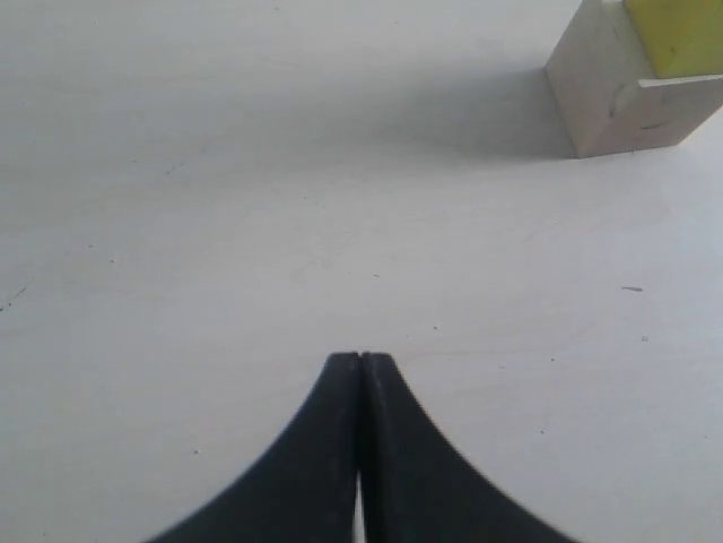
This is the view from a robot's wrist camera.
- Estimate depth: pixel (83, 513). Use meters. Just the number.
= 0.290
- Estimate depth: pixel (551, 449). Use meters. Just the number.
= 0.321
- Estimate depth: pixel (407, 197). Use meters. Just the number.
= 0.372
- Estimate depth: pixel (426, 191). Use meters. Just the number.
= 0.375
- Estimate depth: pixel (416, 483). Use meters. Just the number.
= 0.071
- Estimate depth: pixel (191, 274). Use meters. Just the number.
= 0.341
